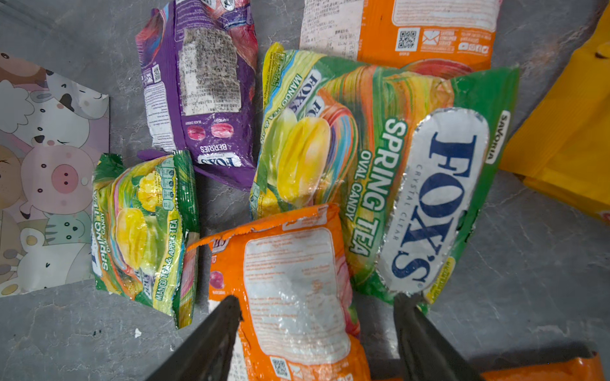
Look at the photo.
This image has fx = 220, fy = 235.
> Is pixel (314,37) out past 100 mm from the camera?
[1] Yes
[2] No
1
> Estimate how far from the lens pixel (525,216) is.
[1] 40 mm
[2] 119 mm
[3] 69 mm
2
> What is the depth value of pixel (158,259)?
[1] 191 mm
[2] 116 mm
1
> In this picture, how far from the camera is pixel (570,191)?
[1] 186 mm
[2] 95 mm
2
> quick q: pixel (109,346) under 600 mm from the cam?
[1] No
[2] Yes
2
